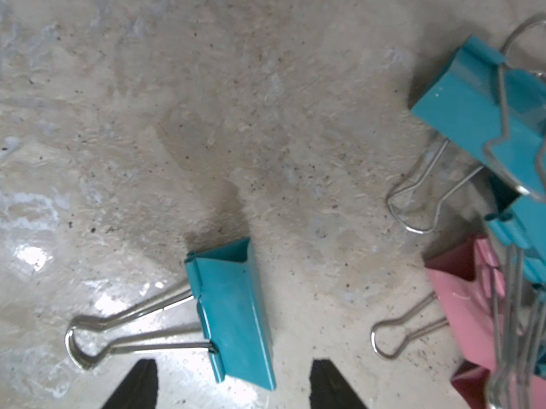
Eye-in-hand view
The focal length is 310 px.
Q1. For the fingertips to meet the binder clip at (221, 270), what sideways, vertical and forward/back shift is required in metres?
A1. left by 0.005 m / up by 0.018 m / forward by 0.025 m

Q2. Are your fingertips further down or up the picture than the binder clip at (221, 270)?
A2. down

